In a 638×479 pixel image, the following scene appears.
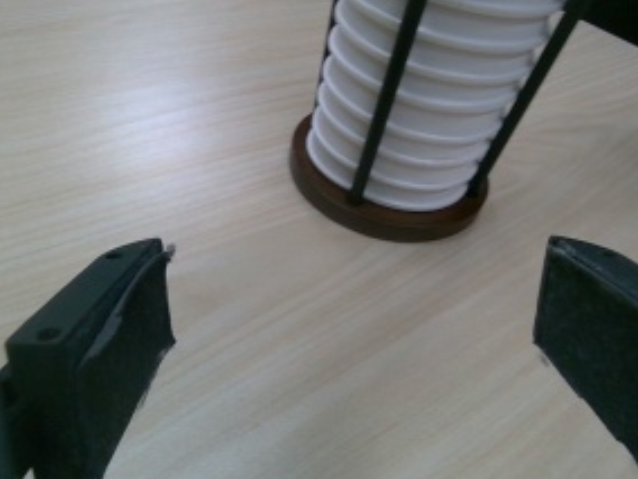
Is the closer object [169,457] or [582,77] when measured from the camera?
[169,457]

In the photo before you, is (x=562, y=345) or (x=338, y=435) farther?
(x=338, y=435)

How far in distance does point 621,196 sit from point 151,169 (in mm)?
270

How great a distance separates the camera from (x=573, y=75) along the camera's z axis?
16.18 inches

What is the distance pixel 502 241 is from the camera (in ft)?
0.808

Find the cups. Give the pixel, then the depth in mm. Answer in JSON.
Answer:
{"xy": [441, 88], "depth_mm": 185}

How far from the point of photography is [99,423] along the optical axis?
0.068 metres

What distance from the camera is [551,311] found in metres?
0.096

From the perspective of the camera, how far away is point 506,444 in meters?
0.172

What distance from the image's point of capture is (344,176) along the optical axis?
0.227m

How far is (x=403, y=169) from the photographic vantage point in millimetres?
214

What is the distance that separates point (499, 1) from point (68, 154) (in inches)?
7.89

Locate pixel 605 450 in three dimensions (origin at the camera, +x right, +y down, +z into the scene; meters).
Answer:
(0.103, 0.076, 0.177)

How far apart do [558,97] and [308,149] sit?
0.782 ft

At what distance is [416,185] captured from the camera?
0.717 feet

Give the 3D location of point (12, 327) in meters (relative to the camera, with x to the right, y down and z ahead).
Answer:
(-0.108, 0.031, 0.169)

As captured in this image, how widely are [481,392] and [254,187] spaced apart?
0.137 metres

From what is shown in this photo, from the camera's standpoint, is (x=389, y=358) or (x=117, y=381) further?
(x=389, y=358)
